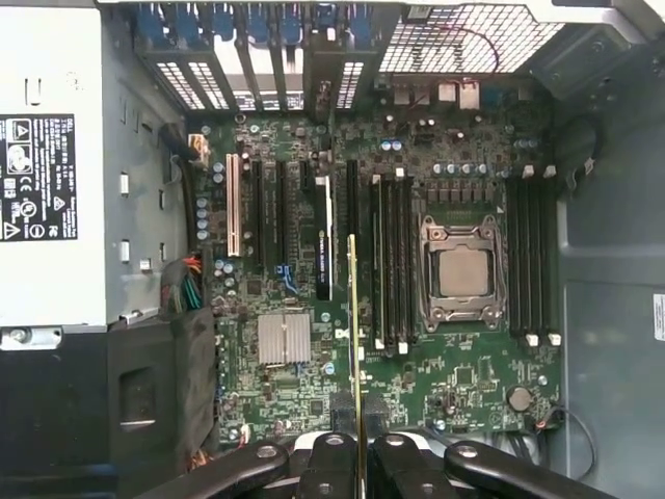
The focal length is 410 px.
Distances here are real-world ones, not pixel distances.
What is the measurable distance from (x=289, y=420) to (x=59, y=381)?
0.657 feet

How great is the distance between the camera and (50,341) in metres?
0.21

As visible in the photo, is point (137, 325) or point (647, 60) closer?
point (137, 325)

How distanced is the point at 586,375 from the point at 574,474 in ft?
0.31

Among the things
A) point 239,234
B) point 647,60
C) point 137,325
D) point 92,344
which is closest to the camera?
point 92,344

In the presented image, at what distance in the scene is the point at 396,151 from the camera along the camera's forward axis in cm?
36.5

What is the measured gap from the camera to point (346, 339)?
0.36m

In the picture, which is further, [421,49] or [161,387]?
[421,49]

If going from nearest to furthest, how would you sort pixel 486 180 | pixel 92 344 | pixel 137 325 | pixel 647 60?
pixel 92 344, pixel 137 325, pixel 647 60, pixel 486 180

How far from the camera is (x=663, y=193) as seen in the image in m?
0.27

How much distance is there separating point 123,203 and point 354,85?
0.18 m

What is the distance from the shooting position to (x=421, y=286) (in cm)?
36.5

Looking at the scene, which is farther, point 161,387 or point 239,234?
point 239,234

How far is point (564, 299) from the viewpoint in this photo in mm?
365

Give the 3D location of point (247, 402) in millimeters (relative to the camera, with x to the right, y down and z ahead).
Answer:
(-72, 128, 356)

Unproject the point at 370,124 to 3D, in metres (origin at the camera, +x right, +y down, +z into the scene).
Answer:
(0.035, -0.116, 0.365)

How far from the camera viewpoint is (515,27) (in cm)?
26.4

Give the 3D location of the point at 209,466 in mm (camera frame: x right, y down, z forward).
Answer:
(-29, 51, 98)

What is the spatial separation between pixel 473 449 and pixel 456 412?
0.28m

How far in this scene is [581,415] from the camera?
1.143 ft

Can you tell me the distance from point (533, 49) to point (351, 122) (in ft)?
0.49

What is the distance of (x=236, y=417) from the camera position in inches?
14.00

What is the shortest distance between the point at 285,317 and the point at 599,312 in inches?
9.97
